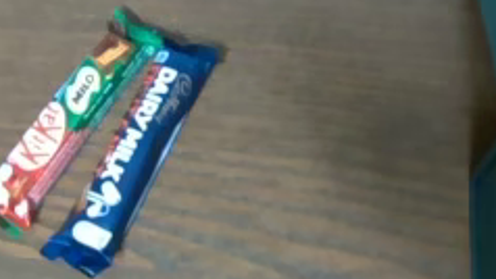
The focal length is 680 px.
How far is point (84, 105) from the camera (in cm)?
38.7
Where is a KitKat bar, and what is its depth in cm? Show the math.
Location: (13, 192)
Opposite edges: (48, 103), (89, 135)
Span in the image = √((89 − 48)² + (135 − 103)²) = 52 px
Actual span ≈ 2.9 cm
Depth = focal length × actual span ÷ span in the image = 680 × 2.9 ÷ 52 = 37.9 cm
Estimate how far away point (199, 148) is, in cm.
39.4
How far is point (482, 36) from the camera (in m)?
0.407
